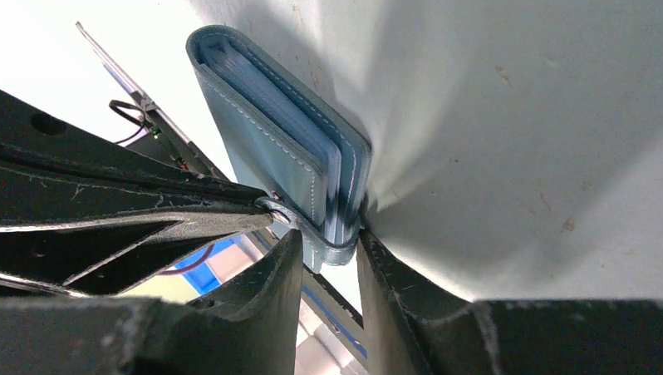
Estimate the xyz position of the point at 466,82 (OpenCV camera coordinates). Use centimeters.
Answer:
(2.5, -1.9, 6.6)

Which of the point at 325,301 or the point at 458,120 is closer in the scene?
the point at 458,120

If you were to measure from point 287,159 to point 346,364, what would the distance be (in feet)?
1.735

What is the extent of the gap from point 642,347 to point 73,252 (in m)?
0.161

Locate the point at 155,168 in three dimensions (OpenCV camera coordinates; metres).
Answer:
(-0.064, -0.007, 0.129)

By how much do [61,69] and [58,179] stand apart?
630mm

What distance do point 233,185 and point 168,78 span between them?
17.9cm

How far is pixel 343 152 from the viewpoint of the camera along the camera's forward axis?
0.109 metres

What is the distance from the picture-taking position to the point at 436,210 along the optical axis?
0.324ft

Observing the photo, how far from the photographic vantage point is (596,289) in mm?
71

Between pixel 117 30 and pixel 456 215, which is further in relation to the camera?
pixel 117 30

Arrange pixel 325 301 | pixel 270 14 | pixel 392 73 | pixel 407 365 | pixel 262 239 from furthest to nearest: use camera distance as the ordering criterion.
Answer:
pixel 262 239
pixel 325 301
pixel 270 14
pixel 392 73
pixel 407 365

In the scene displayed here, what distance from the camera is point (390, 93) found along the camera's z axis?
0.085 metres

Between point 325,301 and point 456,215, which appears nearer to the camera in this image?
point 456,215

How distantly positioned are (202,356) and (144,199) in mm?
93

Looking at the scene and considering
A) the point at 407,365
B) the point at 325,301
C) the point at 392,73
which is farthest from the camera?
the point at 325,301

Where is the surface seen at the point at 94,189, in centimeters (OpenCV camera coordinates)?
(-7.6, 0.1, 11.4)

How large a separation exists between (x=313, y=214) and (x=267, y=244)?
251mm

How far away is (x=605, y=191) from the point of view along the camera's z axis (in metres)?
0.058

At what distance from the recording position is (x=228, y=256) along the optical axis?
0.593m

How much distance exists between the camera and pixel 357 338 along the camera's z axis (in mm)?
298

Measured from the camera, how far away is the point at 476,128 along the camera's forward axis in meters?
0.071

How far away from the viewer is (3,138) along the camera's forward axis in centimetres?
10.3
